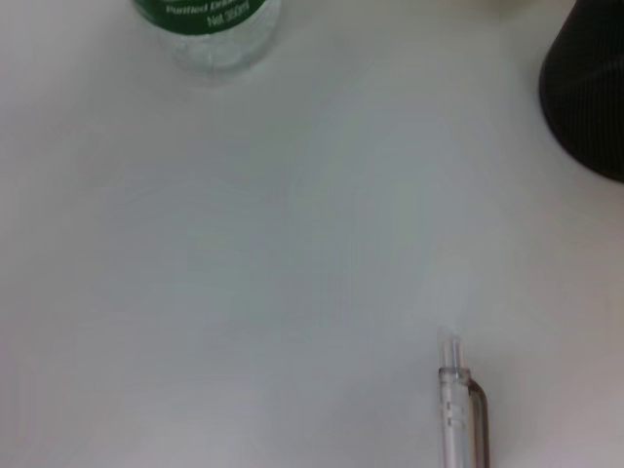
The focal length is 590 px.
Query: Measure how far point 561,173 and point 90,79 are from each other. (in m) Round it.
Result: 0.19 m
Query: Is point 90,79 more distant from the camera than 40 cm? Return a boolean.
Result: false
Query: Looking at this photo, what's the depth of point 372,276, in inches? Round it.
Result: 9 in
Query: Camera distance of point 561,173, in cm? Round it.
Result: 23 cm
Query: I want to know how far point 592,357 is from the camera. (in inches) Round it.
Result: 8 in
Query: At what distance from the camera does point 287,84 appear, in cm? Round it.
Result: 25 cm
